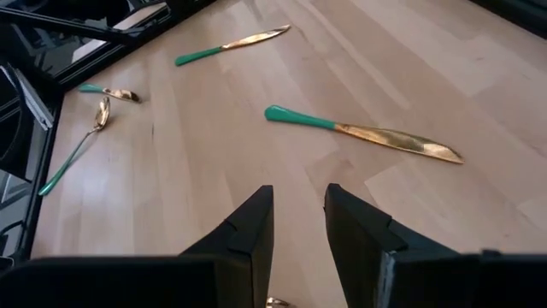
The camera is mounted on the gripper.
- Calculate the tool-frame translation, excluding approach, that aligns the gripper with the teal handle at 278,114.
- The gripper should go 0.4cm to the left and 2.3cm down.
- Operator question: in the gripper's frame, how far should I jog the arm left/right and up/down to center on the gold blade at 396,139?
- To line the gripper up with the gold blade at 396,139 in its own frame, it should move 11.8cm to the right and 3.2cm down.
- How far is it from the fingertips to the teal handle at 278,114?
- It's 26.5cm.
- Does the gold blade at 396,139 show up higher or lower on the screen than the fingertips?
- The gold blade at 396,139 is higher in the photo.
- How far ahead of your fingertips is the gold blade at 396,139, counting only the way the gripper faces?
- Close to 18.2cm.
